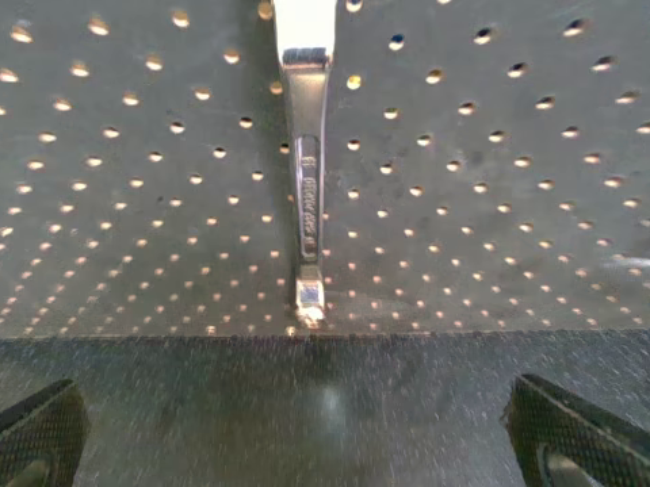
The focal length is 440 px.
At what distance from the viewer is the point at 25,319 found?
0.273 meters

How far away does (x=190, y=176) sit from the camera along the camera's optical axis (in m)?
0.178

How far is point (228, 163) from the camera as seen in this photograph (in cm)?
17.2

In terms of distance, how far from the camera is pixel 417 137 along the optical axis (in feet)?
0.541

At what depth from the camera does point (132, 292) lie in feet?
0.812

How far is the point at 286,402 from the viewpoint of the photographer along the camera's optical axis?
0.266 m

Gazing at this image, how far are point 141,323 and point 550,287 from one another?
9.59 inches

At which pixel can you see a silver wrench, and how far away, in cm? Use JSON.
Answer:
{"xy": [308, 177], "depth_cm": 16.7}

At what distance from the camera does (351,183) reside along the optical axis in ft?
0.599

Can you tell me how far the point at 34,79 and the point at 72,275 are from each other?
126mm

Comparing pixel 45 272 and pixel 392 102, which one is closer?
pixel 392 102

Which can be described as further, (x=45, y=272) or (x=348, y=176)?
(x=45, y=272)

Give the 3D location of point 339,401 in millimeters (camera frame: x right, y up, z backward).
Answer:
(8, -95, -265)

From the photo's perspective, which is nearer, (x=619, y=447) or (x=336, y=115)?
(x=619, y=447)

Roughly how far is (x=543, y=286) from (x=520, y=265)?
0.088 ft

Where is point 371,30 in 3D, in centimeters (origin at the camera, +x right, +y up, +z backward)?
(1.4, 6.4, -13.3)

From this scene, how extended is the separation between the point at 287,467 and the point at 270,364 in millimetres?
61

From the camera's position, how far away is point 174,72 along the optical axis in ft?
0.463
